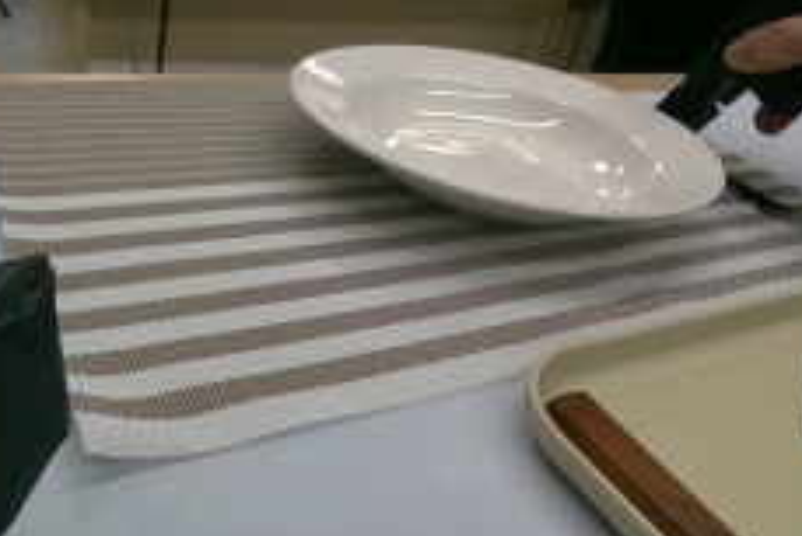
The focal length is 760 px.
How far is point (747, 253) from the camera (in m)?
0.368
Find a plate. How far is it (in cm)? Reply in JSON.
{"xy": [509, 141], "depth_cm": 42.2}
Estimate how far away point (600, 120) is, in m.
0.420
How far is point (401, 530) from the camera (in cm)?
18.7
